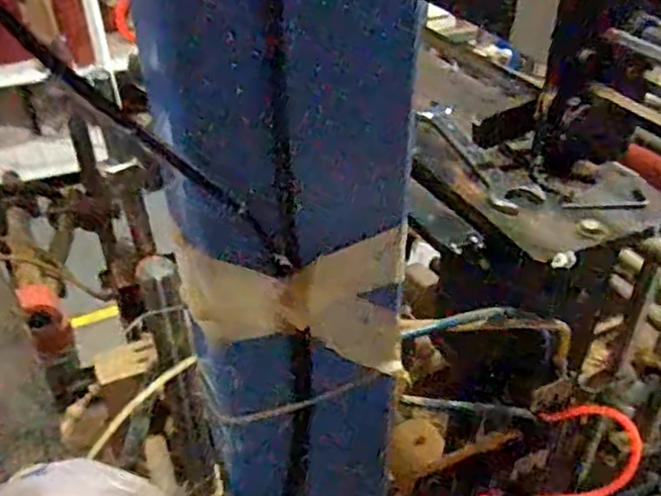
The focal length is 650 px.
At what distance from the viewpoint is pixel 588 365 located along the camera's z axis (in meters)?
0.756

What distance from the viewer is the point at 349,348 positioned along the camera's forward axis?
0.388 metres

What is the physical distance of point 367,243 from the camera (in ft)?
1.160

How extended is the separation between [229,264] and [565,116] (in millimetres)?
334

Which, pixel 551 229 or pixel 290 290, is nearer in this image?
pixel 290 290

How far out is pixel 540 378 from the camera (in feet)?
2.044

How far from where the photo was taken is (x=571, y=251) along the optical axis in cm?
47.0

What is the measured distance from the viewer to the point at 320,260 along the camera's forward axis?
34.5 cm

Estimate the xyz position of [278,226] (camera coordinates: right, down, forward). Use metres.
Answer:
(-0.025, -0.010, 0.330)

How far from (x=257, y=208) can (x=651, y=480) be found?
0.909 metres

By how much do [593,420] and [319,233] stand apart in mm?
666

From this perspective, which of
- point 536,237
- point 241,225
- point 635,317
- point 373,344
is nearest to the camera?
point 241,225

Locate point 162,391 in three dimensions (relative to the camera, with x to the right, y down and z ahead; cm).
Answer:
(-11.4, 9.8, 44.5)

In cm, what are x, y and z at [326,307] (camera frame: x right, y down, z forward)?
(-0.1, 3.4, 36.1)

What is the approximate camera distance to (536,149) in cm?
54.8

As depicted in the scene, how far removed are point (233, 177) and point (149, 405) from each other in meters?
0.205

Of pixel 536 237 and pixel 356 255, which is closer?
pixel 356 255

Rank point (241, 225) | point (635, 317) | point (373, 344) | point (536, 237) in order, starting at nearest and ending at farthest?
point (241, 225) < point (373, 344) < point (536, 237) < point (635, 317)

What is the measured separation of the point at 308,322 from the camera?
359 millimetres

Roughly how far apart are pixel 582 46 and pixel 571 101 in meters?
0.042

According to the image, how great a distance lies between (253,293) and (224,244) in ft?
0.107

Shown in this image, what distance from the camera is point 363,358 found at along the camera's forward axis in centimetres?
39.6

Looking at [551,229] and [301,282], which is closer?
[301,282]
